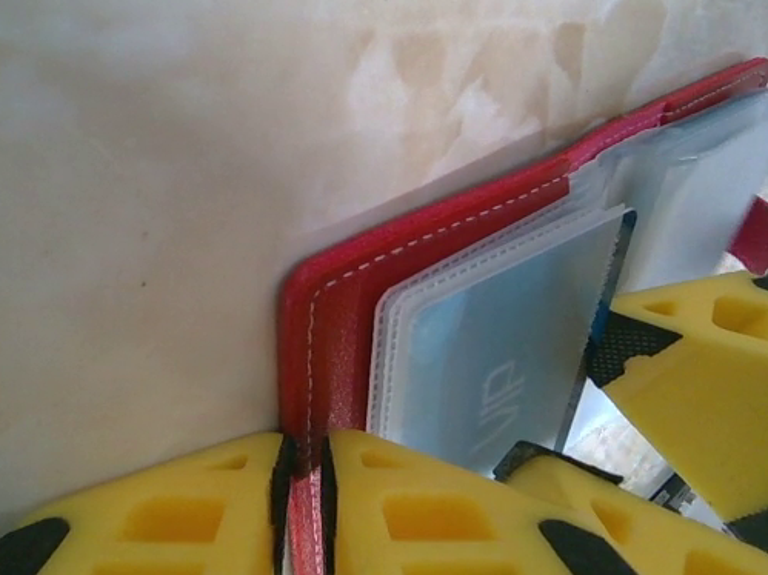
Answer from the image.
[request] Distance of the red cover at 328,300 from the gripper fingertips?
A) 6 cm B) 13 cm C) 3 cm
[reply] C) 3 cm
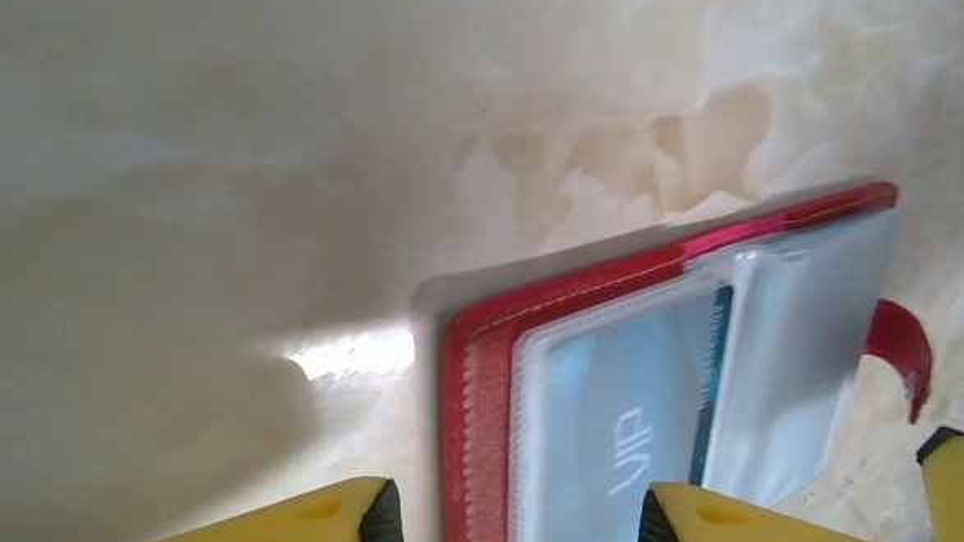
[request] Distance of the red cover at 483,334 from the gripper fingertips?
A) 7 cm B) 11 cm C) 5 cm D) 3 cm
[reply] D) 3 cm
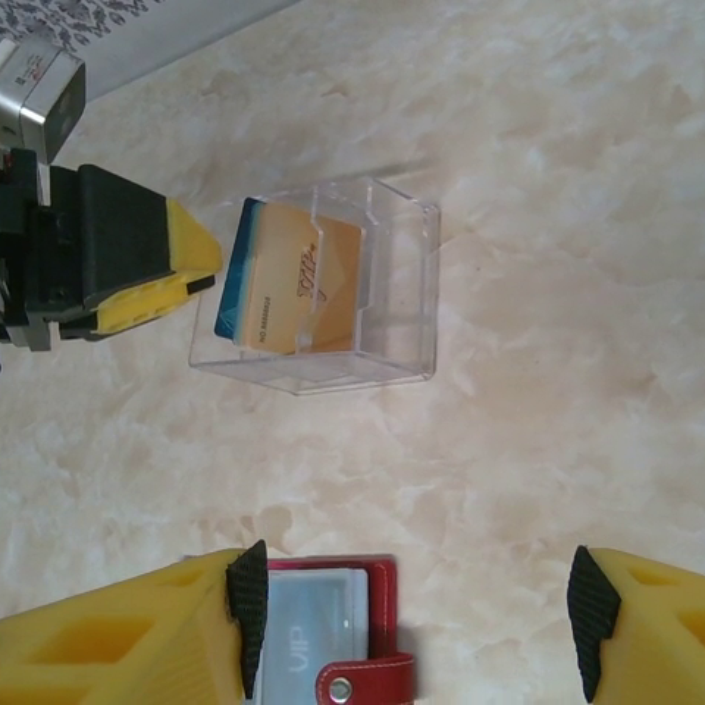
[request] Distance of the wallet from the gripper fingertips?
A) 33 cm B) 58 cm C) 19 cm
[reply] C) 19 cm
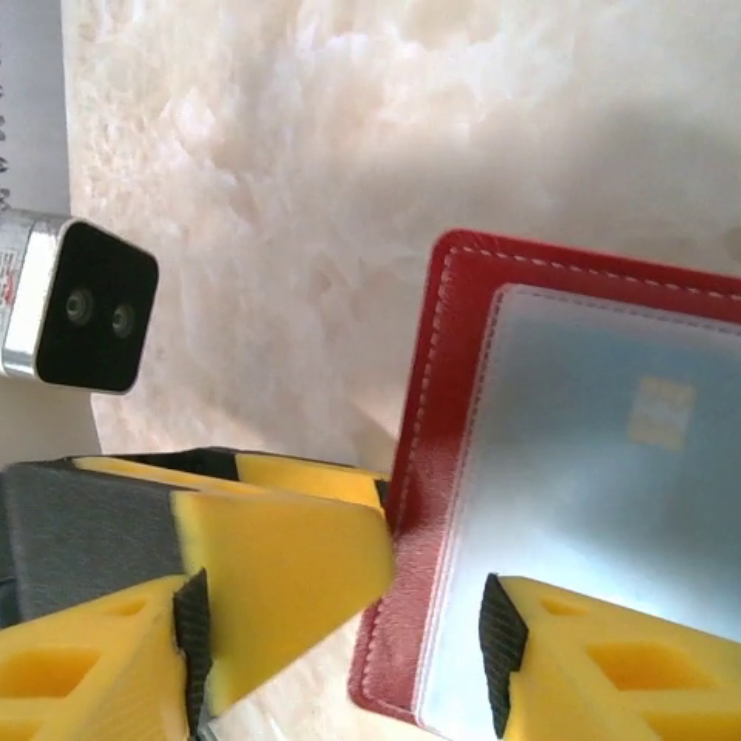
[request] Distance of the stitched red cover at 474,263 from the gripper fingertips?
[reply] 6 cm
